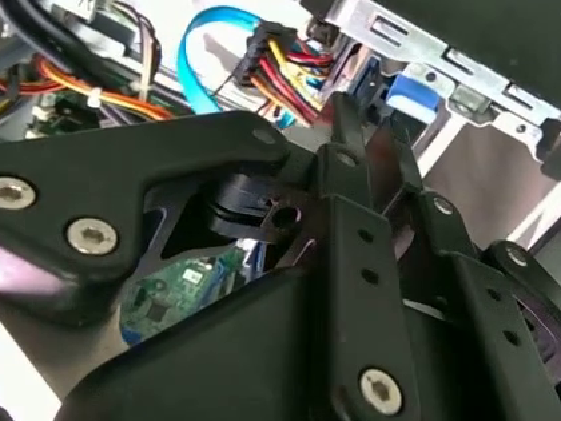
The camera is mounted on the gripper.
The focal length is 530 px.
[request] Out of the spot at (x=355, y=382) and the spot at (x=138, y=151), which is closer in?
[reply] The spot at (x=355, y=382) is the nearer one.
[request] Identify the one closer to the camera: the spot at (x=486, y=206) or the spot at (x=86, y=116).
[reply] Going with the spot at (x=486, y=206).
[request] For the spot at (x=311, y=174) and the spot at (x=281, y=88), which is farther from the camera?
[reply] The spot at (x=281, y=88) is the more distant one.
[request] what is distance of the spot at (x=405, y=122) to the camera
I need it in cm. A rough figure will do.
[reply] Looks like 17 centimeters.
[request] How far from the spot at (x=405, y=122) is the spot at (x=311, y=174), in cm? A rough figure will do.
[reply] About 7 centimeters.
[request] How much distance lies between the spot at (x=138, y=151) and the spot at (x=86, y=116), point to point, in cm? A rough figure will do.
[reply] Roughly 28 centimeters in a straight line.
